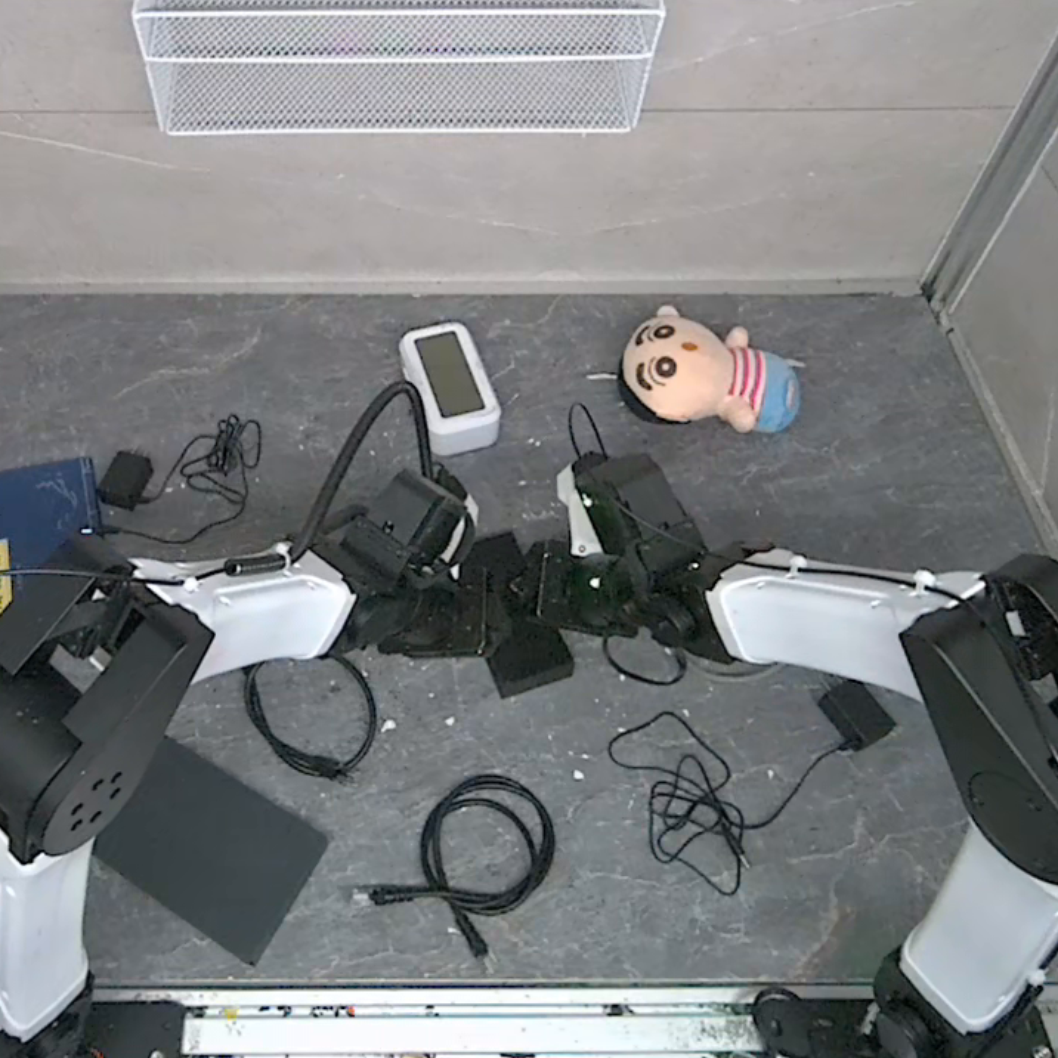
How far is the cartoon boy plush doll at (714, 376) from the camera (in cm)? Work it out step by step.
Real span ≈ 18.1 cm
Opposite edges: (623, 350), (805, 403)
Span in pixels = sqrt((805 - 623)^2 + (403 - 350)^2) = 190 px
Focal length ≈ 1080 px
Distance from the camera = focal length * real span / span in pixels = 1080 * 18.1 / 190 = 102.9 cm
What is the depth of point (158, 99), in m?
0.936
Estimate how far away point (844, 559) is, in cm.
101.7
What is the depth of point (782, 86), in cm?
107.7
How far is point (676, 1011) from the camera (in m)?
0.782
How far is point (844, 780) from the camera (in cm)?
88.3
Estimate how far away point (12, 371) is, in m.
1.163
